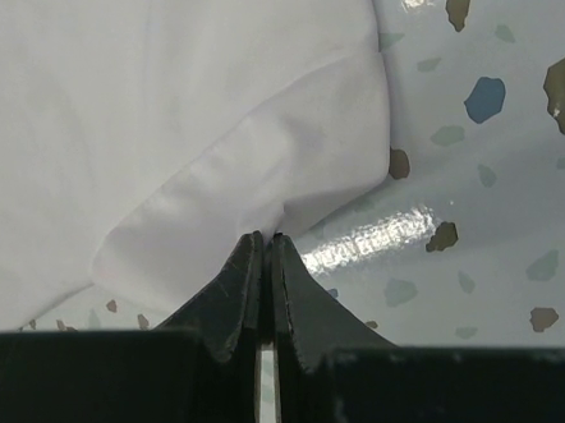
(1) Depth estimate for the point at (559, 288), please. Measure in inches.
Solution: approx. 7.0 in
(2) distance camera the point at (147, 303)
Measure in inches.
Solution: approx. 9.6 in
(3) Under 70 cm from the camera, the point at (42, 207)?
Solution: yes
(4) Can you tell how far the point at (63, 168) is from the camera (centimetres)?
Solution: approx. 28.3 cm
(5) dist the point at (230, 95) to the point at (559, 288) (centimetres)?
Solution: approx. 14.3 cm
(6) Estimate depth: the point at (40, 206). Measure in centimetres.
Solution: approx. 30.4 cm
